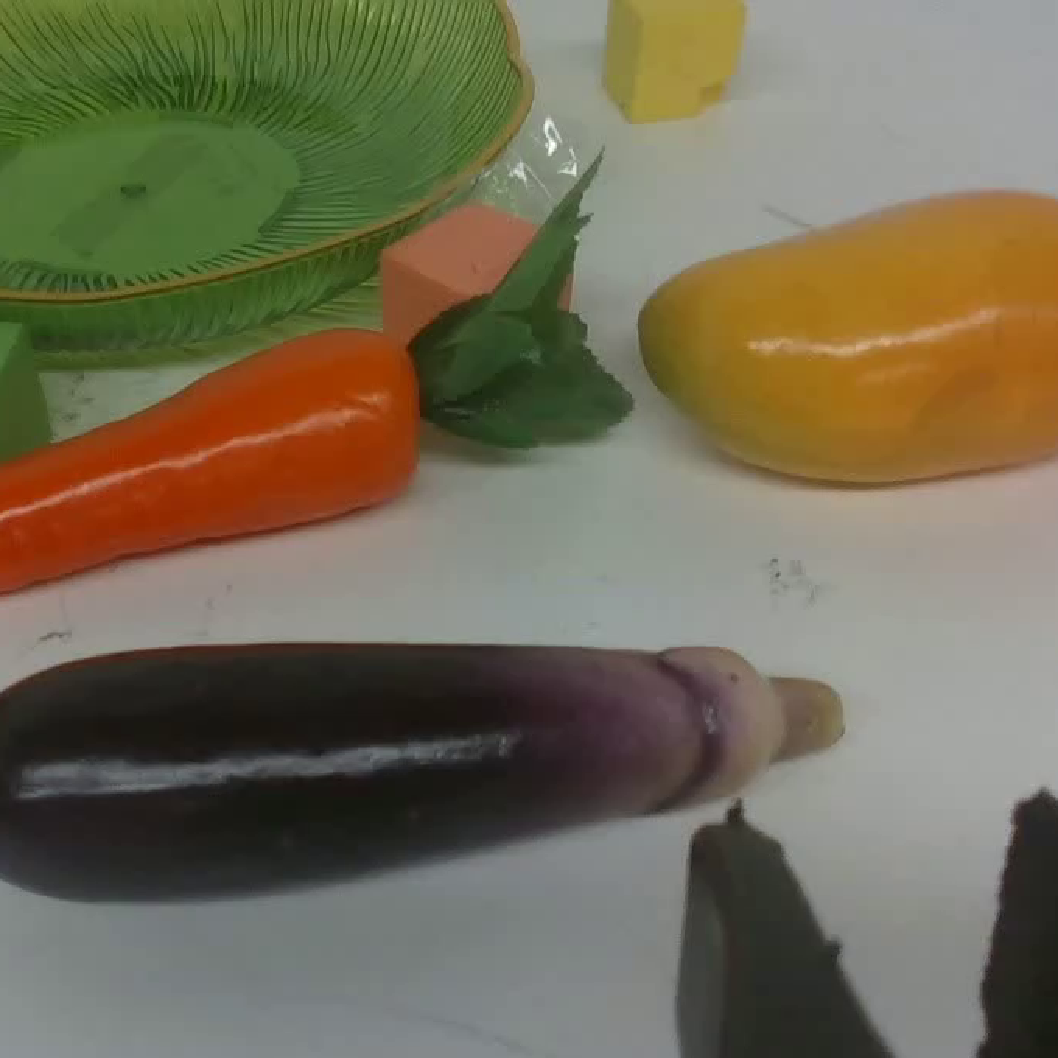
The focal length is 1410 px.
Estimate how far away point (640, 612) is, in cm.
30.7
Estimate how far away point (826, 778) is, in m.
0.273
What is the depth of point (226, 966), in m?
0.249
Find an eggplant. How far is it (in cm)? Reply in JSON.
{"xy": [324, 770], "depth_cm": 23.7}
